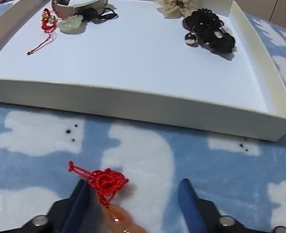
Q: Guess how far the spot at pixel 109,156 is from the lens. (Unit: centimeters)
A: 13.4 centimeters.
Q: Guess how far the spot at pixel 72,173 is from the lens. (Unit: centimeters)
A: 12.4 centimeters.
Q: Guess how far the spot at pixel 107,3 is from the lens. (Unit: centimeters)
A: 25.5 centimeters.
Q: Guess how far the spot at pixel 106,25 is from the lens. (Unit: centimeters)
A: 22.9 centimeters.
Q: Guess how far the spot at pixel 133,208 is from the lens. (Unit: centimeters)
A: 11.4 centimeters.
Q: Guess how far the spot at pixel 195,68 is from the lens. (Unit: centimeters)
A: 19.4 centimeters.
